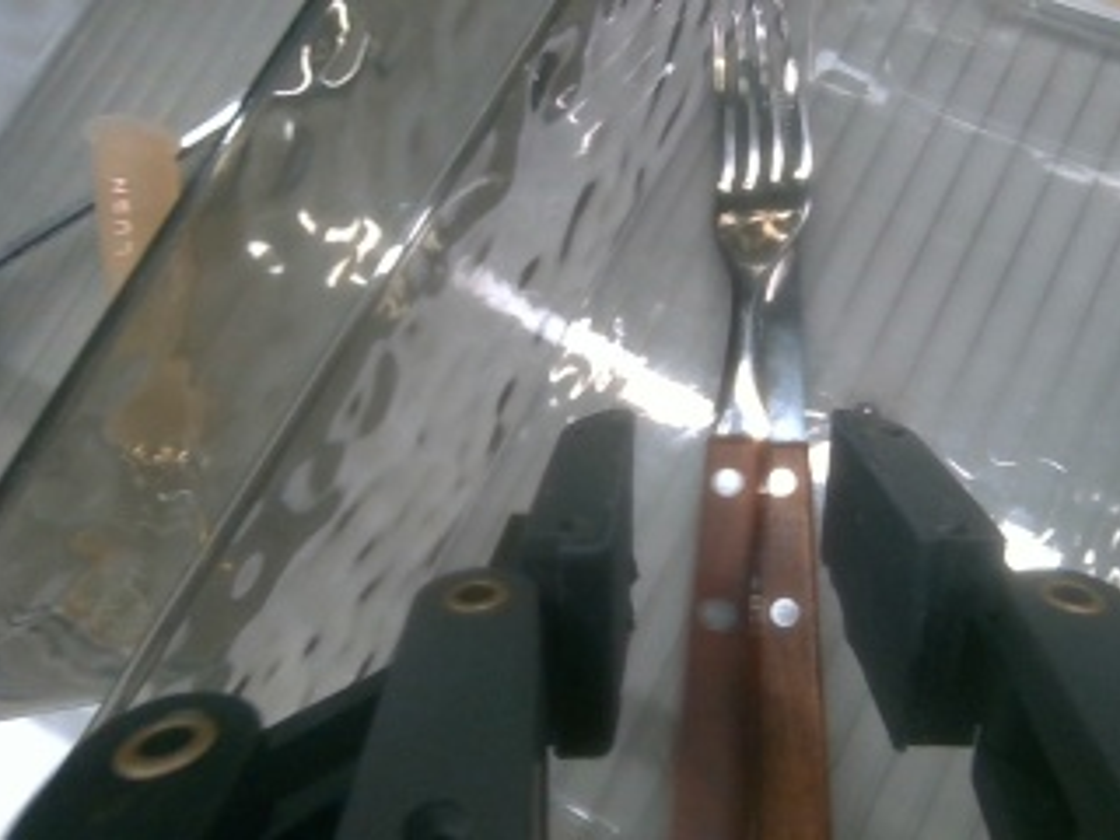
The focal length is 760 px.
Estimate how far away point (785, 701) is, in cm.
14.1
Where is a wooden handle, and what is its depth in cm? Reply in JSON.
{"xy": [785, 621], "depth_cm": 15.1}
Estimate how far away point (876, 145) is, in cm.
19.6
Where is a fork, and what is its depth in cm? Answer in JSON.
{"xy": [750, 743], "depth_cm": 14.3}
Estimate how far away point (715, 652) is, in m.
0.15
